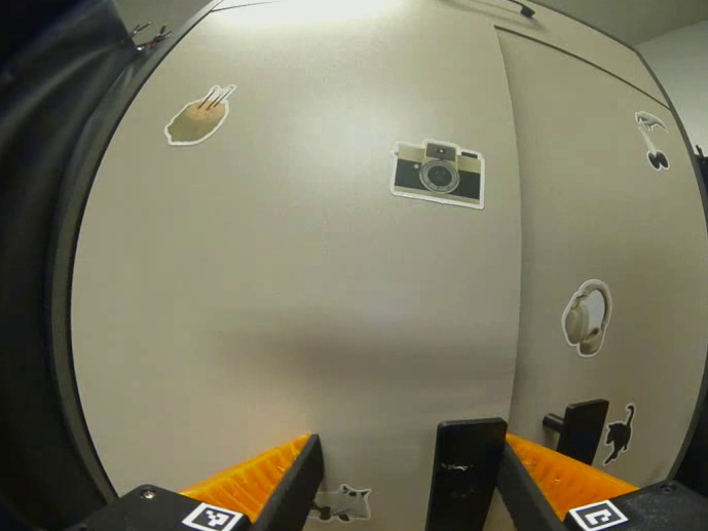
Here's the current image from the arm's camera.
Let me know the depth of the shoe cabinet at x=322, y=310. Measure in inches. Round it. 5
How much distance separates the camera from the cat sticker at x=620, y=431, in inches? Round it. 5
Between the surface at x=249, y=253 and the surface at x=261, y=493, which is at greater depth? surface at x=249, y=253
What's the distance from my viewpoint to the surface at x=280, y=214, in inches? Round it. 5
